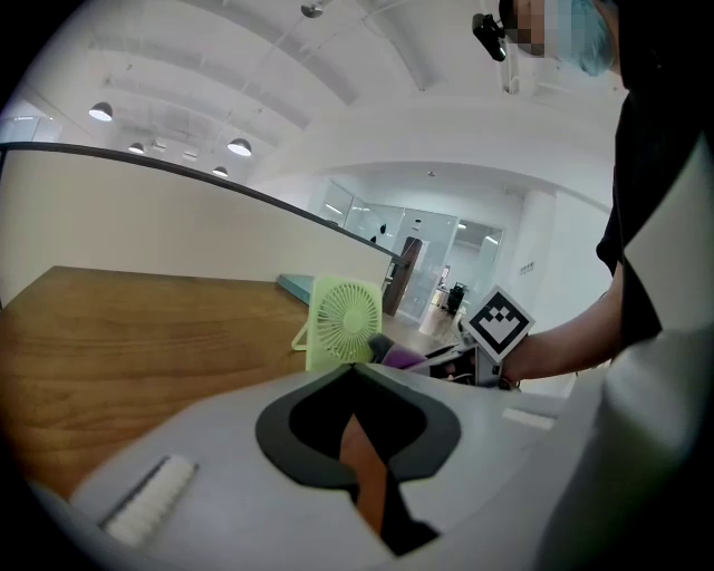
The spot at pixel (x=461, y=260) is more remote from the camera than the spot at pixel (x=289, y=270) by 2.72 metres.
The depth at the spot at pixel (x=229, y=160) is 3.42 metres.
The fan at pixel (x=343, y=322) has a depth from the camera of 0.24 metres.
From the viewpoint of this photo, the spot at pixel (x=488, y=241) is 2.80 metres away.
Of the spot at pixel (x=232, y=309) and the spot at pixel (x=257, y=223), the more remote from the camera is the spot at pixel (x=257, y=223).
The spot at pixel (x=256, y=144) has a depth from the camera of 3.23 metres.
